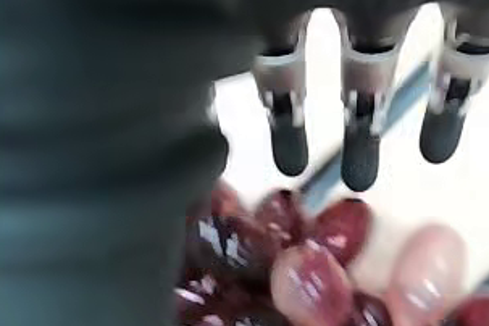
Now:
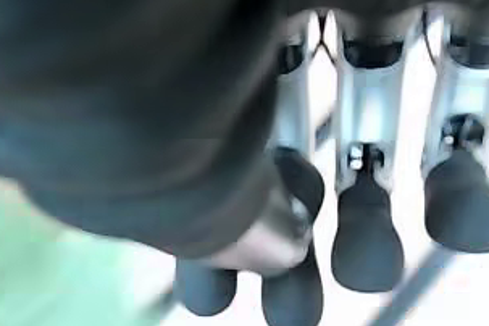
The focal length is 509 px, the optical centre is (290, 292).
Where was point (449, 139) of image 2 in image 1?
moved
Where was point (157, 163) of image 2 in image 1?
on the gripper
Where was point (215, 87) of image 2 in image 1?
on the gripper
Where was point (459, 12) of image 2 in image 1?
on the gripper
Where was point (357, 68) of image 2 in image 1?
on the gripper
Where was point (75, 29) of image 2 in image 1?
on the gripper
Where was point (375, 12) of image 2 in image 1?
on the gripper
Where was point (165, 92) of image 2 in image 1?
on the gripper
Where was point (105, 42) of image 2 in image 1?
on the gripper
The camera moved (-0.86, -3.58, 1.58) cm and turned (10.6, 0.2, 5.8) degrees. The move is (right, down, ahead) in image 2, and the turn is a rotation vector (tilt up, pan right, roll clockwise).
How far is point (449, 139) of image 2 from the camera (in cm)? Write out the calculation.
In image 1: it moved, so can't triangulate
Depth by eye ≈ 12.8 cm
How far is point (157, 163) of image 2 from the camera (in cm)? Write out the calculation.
In image 1: it moves with the camera, so can't triangulate
Depth by eye ≈ 5.4 cm
